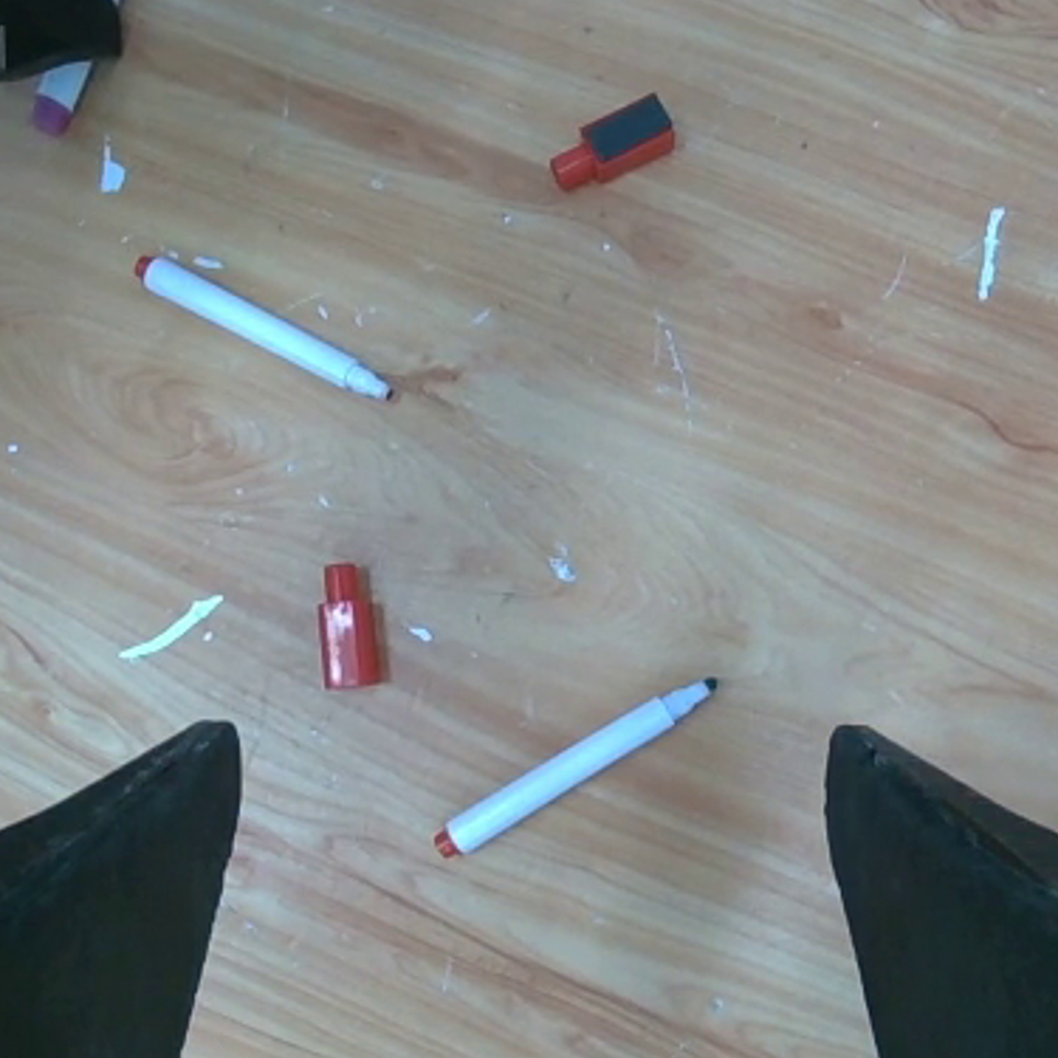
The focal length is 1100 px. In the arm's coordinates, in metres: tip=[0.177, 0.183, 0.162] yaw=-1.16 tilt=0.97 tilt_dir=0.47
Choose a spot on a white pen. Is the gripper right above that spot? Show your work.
White pen: pixel (568, 768)
Spot straight below the gripper: (563, 732)
Gap right in the image ≈ 0.002 m
Gap up in the image ≈ -0.010 m
Image right, in the arm's axes = (cos(yaw), sin(yaw)) = (cos(-1.16), sin(-1.16)) = (0.399, -0.917)
Image up, in the arm's axes = (-sin(yaw), cos(yaw)) = (0.917, 0.399)
Move = gap right × image right + gap up × image up = 0.002 × (0.399, -0.917) + (-0.010) × (0.917, 0.399) = (-0.008, -0.006) m
Goal = tip + move = (0.177, 0.183) + (-0.008, -0.006) = (0.169, 0.177) m
Length of the move = √((-0.008)² + (-0.006)²) = 0.010 m
Lined up (within 0.02 m)? 0.010 < 0.02, so yes
